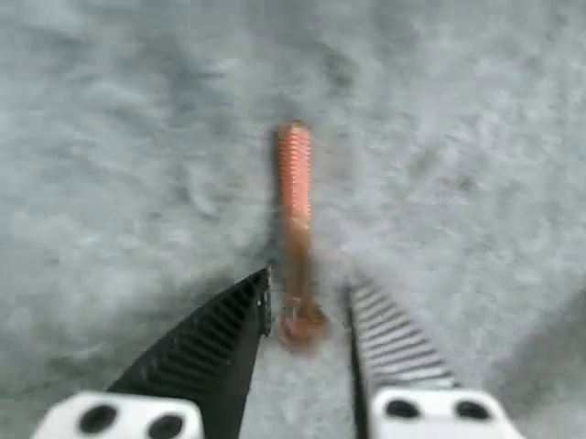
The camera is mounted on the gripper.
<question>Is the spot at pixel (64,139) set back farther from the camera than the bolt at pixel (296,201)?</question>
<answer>No</answer>
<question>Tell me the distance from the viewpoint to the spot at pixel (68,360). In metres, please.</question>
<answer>Roughly 0.155m.</answer>
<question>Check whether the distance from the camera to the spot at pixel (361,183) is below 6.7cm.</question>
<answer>No</answer>
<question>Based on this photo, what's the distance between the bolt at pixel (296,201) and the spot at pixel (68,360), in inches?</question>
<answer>~4.1in</answer>
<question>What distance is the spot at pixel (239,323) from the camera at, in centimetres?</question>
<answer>Somewhere near 10.6cm.</answer>
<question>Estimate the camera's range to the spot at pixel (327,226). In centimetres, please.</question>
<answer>It's about 15.0cm away.</answer>
